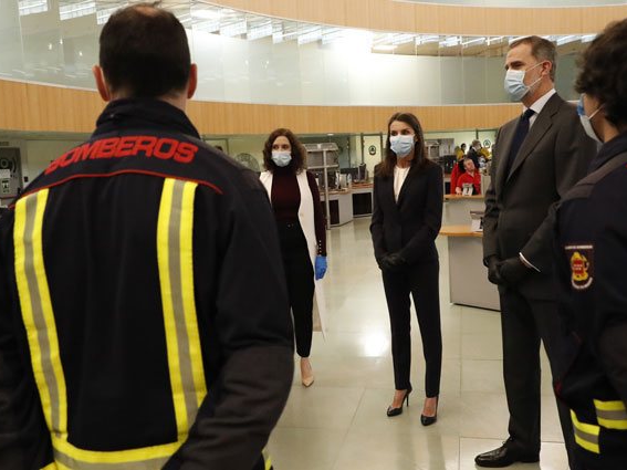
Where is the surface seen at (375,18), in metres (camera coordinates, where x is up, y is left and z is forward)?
(5.95, -1.71, 15.90)

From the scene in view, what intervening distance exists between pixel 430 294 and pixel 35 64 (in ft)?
25.5

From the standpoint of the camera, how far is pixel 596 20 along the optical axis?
17.8 m

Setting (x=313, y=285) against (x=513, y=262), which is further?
(x=313, y=285)

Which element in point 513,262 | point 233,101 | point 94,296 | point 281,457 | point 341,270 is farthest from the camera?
point 233,101

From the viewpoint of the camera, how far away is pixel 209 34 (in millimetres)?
12269

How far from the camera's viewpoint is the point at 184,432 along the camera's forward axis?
1.12 meters

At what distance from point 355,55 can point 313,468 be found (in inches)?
562

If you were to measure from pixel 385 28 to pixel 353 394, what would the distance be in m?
14.1

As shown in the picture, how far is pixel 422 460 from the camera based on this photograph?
2.95 metres

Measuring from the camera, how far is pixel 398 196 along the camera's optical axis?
3446 millimetres

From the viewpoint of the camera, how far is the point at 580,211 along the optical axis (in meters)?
1.28

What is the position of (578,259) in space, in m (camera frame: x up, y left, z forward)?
(-0.05, -0.59, 1.27)

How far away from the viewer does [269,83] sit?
46.2ft

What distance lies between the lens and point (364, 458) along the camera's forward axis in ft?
9.89

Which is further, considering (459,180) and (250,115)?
(250,115)

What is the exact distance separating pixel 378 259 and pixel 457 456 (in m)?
1.16

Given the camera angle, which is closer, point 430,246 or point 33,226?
point 33,226

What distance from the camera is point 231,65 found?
1310cm

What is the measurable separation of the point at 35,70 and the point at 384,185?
23.9 feet

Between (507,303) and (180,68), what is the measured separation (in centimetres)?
205

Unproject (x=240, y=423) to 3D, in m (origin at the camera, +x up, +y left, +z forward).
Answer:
(-0.34, 0.13, 1.04)

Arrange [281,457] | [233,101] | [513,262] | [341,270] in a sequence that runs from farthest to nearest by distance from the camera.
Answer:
[233,101] > [341,270] > [281,457] > [513,262]
